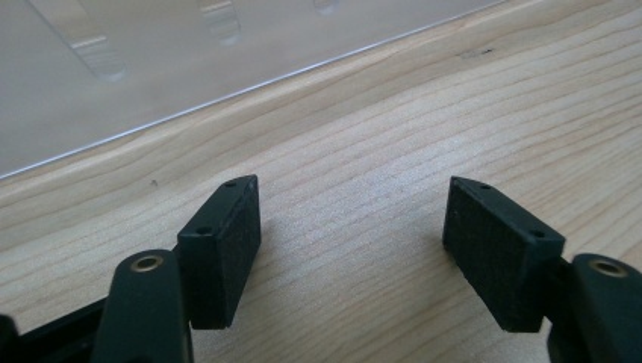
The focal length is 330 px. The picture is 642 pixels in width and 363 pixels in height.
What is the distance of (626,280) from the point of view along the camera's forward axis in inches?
2.59

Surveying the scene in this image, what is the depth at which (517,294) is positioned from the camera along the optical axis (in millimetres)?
80

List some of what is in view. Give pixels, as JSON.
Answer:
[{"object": "rack", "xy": [114, 61]}]

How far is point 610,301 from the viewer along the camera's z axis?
6.0 centimetres

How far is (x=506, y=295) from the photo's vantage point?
0.274ft

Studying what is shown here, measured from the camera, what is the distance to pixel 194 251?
0.071 meters
